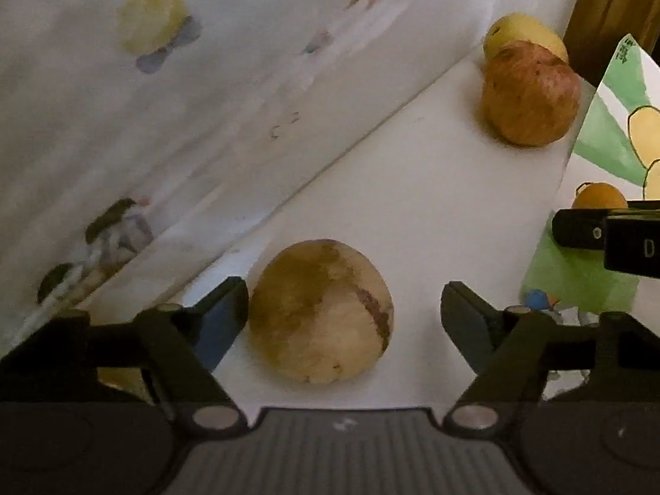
<question>Suppose a person claims the apple located at x=529, y=94 is farther from the lens than the brown mottled round fruit located at x=321, y=311. Is that person wrong or right?</question>
<answer>Right.</answer>
<question>If this photo were rotated 90 degrees clockwise, would the yellow fruit located at x=521, y=34 be below or above the brown mottled round fruit located at x=321, y=311?</question>
<answer>Below.</answer>
<question>If a crop box centered on the brown mottled round fruit located at x=321, y=311 were slid until it was centered on the apple located at x=529, y=94, would it slide left or right?</question>
<answer>Right.</answer>
<question>If you spun the picture half a turn, which of the yellow fruit located at x=521, y=34 or the orange fruit located at x=601, y=195 would sit lower in the frame?</question>
<answer>The yellow fruit.</answer>
<question>Is a leftward sweep from the image centre the one that risks meeting the apple located at x=529, y=94?</question>
<answer>No.</answer>
